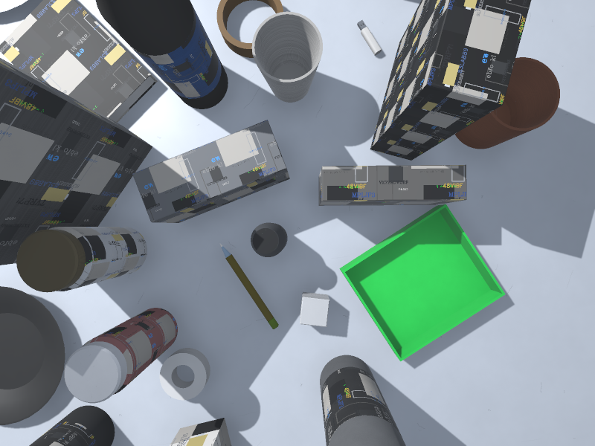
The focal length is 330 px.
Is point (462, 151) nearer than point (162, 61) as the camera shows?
No

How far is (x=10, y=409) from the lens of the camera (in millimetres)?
464

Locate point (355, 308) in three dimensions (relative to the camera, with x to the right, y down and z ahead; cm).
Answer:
(8.2, 12.1, 47.1)

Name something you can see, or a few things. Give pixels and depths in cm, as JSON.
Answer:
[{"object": "jar", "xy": [79, 256], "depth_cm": 33.2}, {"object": "tray", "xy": [422, 281], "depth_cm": 46.7}, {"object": "box", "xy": [448, 72], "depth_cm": 25.5}]

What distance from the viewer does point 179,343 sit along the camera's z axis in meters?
0.475

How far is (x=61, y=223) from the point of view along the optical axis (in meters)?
0.401

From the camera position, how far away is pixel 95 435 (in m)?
0.439

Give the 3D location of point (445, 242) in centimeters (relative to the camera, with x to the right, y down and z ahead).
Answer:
(20.9, 2.8, 46.7)

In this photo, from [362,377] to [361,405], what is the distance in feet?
0.224

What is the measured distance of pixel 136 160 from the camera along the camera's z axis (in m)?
0.462

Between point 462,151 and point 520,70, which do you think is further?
point 462,151

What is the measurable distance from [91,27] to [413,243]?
1.773 ft

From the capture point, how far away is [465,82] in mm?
255

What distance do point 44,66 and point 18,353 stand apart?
1.338 ft

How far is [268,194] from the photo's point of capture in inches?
18.68

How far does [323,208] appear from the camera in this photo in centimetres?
47.3

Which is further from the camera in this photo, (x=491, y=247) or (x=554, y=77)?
(x=491, y=247)

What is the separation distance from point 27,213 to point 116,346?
16.6 centimetres
